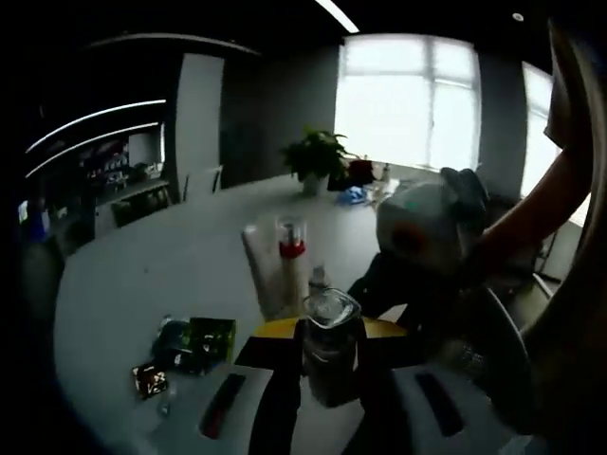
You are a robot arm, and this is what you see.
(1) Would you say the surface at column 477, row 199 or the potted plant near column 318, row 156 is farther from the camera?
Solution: The potted plant near column 318, row 156
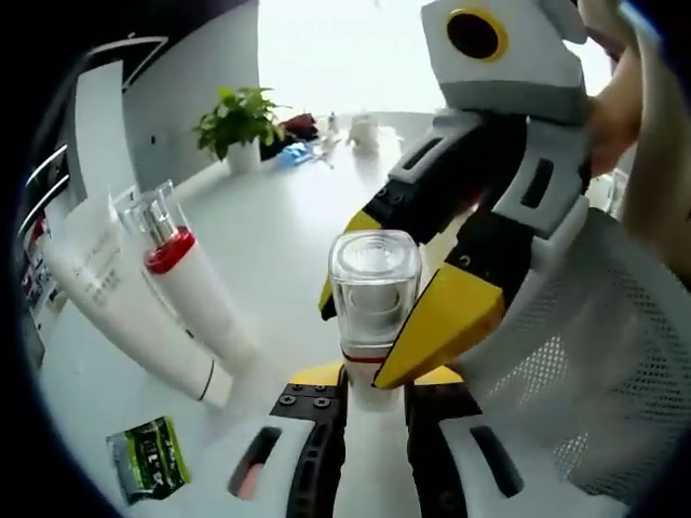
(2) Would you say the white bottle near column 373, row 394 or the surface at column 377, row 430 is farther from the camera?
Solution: The surface at column 377, row 430
